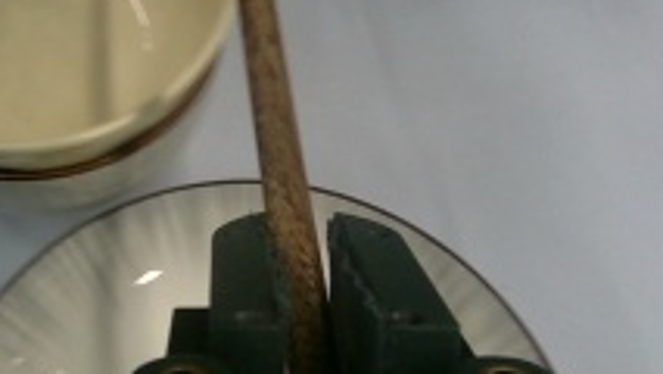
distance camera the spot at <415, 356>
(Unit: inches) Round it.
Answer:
3 in
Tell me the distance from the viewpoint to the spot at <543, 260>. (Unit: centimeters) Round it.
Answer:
27 cm
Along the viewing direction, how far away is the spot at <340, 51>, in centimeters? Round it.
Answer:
30 cm
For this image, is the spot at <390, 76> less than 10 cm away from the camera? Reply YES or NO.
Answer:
NO
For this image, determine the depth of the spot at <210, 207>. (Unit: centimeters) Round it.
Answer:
21 cm
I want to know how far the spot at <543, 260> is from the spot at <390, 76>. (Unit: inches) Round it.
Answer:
4 in
